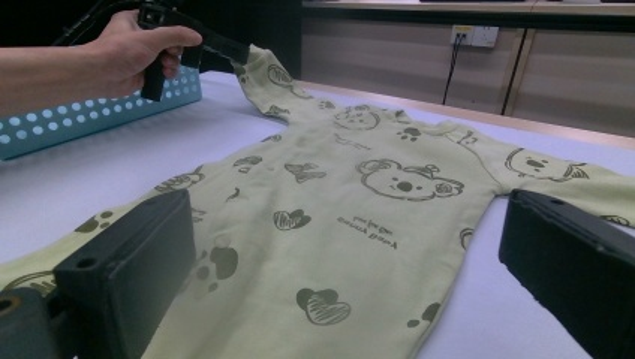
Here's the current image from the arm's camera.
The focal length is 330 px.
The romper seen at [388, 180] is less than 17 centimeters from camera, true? nope
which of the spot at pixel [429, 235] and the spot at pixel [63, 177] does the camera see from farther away the spot at pixel [63, 177]
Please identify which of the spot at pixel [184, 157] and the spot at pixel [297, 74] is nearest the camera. the spot at pixel [184, 157]
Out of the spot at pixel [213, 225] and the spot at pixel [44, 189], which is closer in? the spot at pixel [213, 225]
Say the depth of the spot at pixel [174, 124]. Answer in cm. 43.6 centimeters
